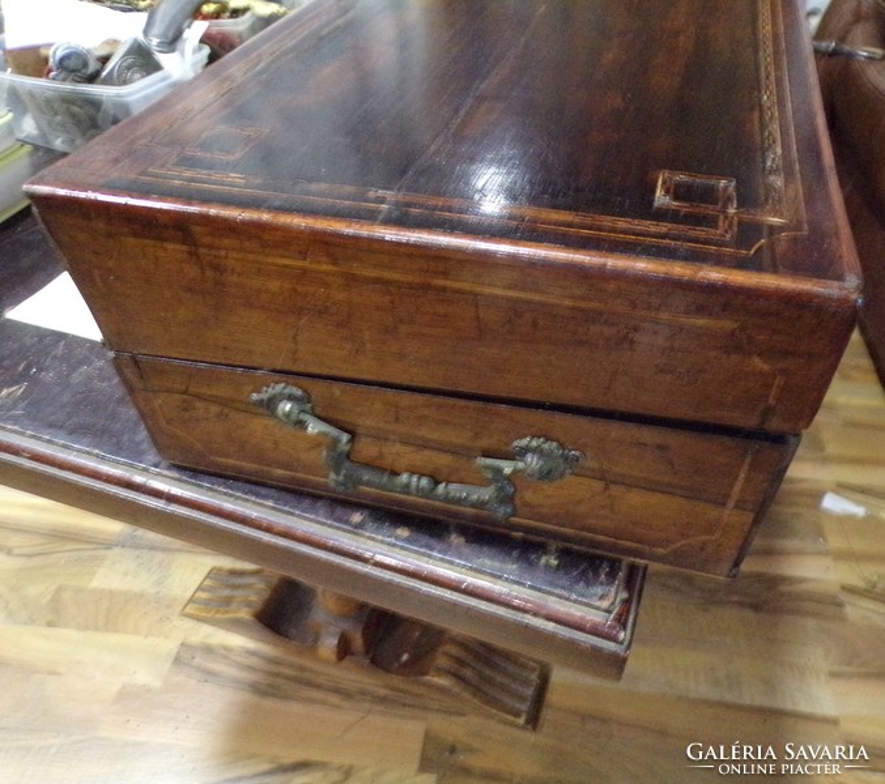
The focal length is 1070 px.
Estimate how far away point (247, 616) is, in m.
1.13
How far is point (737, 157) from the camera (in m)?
0.73
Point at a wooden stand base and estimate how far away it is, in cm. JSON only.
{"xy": [374, 642], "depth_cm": 113.0}
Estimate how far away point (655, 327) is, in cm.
64.5
